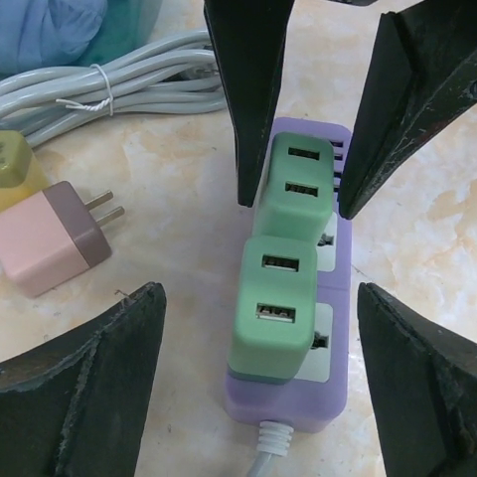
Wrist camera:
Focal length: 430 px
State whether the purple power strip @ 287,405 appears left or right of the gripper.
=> Pretty sure it's right.
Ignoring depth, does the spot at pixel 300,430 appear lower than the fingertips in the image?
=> Yes.
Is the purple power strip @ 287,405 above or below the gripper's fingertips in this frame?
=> The purple power strip @ 287,405 appears below the gripper's fingertips in the frame.
